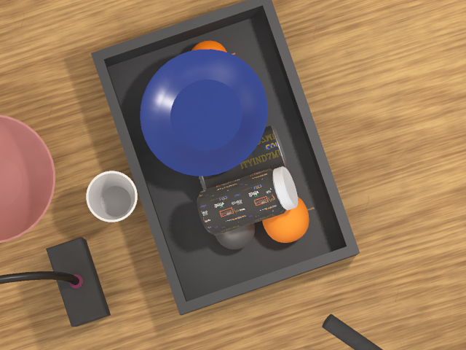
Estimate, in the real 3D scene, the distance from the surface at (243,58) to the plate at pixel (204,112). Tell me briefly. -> approx 0.12 m
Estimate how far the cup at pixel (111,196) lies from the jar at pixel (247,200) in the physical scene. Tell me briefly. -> Around 0.23 m.
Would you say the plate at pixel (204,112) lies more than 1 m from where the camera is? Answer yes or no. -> yes
